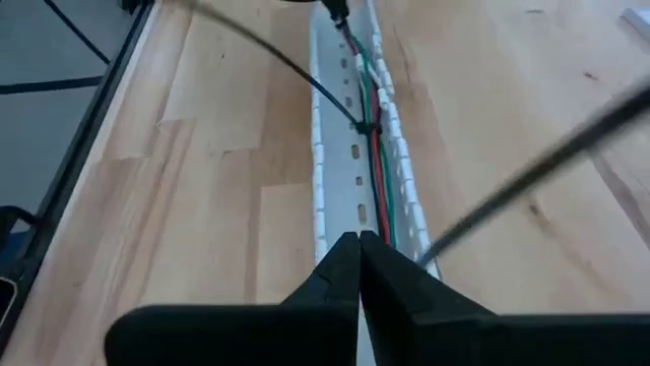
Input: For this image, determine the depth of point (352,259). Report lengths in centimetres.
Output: About 8.2 cm.
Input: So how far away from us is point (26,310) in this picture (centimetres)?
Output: About 19.3 cm.
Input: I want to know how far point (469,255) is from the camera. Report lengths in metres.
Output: About 0.191 m.
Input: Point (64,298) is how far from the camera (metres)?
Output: About 0.195 m.
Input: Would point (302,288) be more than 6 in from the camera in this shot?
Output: No.
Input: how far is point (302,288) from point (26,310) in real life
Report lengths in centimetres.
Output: About 21.9 cm.
